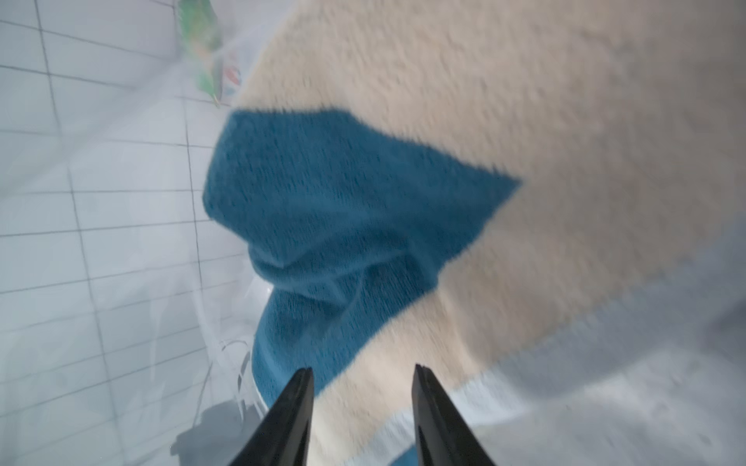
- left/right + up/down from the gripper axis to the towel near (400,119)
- Move the gripper 1.1 centimetres to the right and 8.1 centimetres up.
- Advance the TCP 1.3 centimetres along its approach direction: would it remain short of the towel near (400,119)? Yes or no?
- Yes.
